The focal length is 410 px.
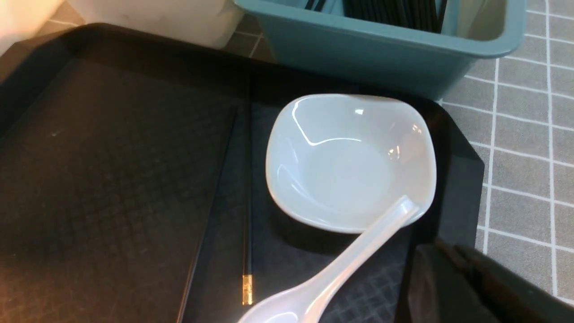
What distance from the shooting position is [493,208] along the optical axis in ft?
1.066

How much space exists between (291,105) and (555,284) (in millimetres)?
237

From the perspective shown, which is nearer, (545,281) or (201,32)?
(545,281)

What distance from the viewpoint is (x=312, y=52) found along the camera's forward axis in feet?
1.187

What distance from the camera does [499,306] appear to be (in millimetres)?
85

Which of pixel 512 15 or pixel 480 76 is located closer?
pixel 512 15

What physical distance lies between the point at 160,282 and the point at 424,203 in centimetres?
19.8

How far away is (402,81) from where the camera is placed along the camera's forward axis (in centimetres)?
36.4

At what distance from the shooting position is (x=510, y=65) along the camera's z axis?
0.407 m

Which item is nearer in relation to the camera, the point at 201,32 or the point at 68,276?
the point at 68,276

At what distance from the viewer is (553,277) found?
11.57 inches

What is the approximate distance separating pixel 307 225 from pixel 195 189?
99 mm

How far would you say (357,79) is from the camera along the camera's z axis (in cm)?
38.1

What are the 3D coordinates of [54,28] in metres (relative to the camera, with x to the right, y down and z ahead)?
(-0.262, -0.154, 0.446)

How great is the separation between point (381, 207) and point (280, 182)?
3.19 inches

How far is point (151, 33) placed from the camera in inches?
16.77

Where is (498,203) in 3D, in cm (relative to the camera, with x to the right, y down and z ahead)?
(16.3, 2.8, 32.7)

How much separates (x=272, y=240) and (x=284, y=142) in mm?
79

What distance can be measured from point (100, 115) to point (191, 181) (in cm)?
12.1

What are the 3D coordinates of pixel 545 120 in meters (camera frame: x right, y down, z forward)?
(0.226, -0.044, 0.369)

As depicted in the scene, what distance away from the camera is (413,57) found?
32.3 centimetres
